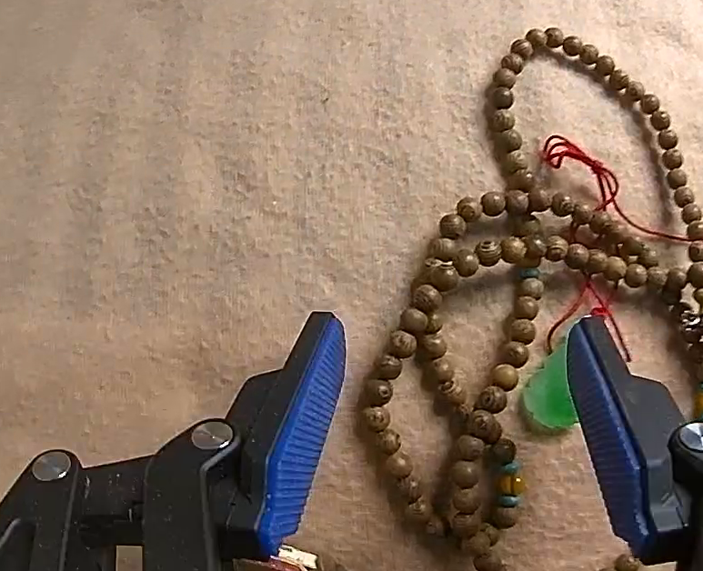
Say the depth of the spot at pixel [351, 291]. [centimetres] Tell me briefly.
Depth: 14.2cm.
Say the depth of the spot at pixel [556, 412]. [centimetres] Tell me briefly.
The depth is 13.6cm.
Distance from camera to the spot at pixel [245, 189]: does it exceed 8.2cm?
yes
